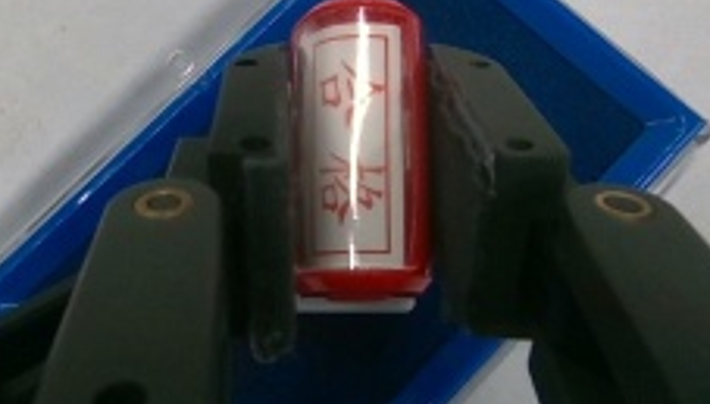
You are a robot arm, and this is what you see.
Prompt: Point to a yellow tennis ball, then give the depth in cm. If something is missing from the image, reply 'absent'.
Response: absent

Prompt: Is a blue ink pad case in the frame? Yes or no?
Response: yes

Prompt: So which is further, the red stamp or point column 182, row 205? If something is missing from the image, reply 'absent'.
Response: the red stamp

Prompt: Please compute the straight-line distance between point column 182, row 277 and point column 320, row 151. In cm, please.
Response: 4 cm

